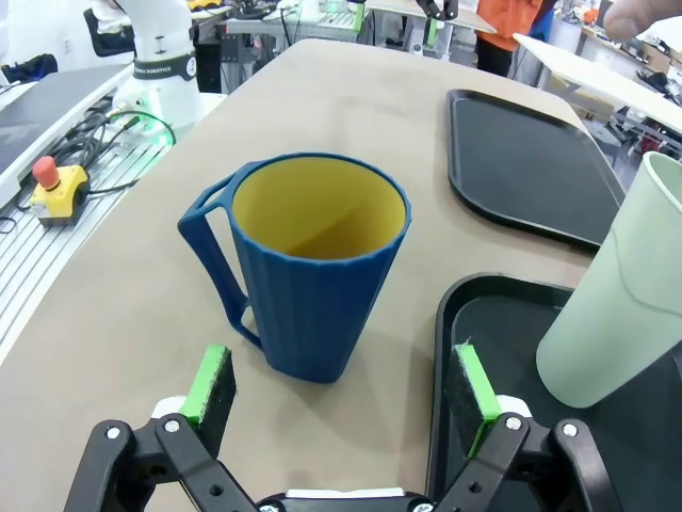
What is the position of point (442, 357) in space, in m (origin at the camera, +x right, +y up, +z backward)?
(0.066, -0.060, -0.241)

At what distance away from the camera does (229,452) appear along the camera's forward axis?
0.194m

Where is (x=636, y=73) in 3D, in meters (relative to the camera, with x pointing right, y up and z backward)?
(3.000, 1.957, -2.728)

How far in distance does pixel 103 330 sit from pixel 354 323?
18.3cm

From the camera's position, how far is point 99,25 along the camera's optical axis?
1724mm

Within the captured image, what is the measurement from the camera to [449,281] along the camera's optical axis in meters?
0.301

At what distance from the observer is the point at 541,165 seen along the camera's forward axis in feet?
1.482

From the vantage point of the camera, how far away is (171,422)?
89mm

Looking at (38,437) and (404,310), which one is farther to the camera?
(404,310)

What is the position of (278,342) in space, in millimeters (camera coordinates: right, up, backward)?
(-33, -40, -196)

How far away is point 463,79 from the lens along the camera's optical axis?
655mm

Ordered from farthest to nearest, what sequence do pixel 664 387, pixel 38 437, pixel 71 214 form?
1. pixel 71 214
2. pixel 664 387
3. pixel 38 437

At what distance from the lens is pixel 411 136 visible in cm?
45.9

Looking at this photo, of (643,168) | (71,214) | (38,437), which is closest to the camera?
(643,168)

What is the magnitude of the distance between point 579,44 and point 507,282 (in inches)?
174.33

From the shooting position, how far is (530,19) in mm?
1517

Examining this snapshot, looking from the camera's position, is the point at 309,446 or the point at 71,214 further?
the point at 71,214

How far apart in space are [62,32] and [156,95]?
2.658 metres

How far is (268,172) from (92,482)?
15.2 centimetres

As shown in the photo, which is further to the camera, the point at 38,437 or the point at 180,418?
the point at 38,437

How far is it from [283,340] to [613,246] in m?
0.181

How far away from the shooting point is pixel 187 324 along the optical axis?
248 millimetres

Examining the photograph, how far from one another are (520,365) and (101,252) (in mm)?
342
